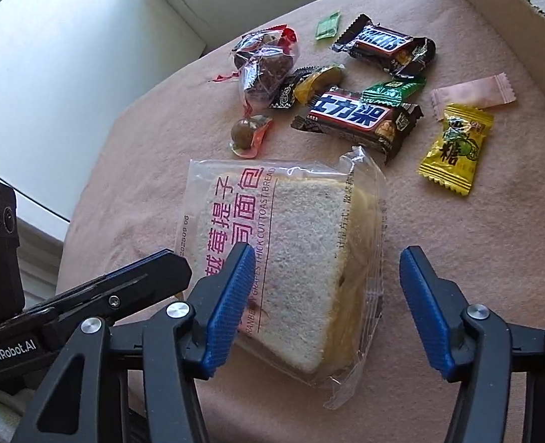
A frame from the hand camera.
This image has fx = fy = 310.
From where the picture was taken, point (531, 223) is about 3.9 inches away.
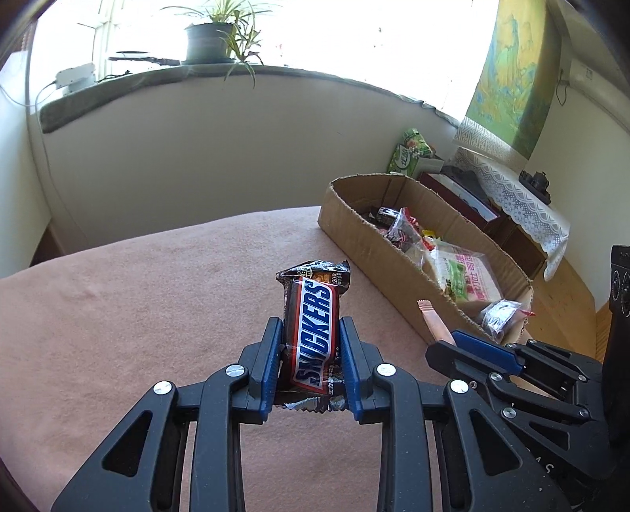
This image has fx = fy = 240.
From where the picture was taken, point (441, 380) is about 7.2 inches away.
